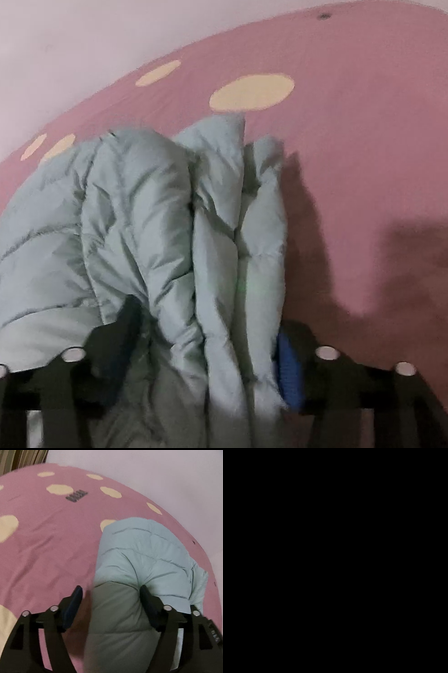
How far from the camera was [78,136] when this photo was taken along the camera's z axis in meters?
0.47

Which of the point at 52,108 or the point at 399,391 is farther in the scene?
the point at 52,108

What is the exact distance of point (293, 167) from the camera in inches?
8.76

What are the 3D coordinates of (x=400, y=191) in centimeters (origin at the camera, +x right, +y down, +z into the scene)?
(12.8, -2.4, 17.4)

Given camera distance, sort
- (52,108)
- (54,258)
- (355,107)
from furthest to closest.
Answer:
(52,108) > (355,107) > (54,258)

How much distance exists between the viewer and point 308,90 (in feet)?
0.95

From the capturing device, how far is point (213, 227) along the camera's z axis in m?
0.12

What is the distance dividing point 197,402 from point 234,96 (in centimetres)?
33.8

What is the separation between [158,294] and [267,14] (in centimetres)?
75.0

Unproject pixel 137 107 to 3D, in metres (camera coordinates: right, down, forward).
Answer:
(-0.144, -0.202, 0.436)

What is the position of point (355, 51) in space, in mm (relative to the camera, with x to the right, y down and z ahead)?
(202, -257, 328)

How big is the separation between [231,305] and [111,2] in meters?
0.75

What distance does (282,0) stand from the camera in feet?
1.78

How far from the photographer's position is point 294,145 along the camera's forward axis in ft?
0.79

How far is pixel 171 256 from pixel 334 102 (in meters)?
0.25

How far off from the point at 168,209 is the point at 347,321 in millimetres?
107

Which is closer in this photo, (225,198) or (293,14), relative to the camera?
(225,198)

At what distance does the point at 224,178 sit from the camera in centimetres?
13.4

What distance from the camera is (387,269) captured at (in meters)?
0.14

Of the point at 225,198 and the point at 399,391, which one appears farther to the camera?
the point at 225,198

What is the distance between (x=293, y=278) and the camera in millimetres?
161

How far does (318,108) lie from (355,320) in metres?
0.22

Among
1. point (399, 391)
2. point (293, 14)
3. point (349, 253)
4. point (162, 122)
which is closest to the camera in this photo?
point (399, 391)
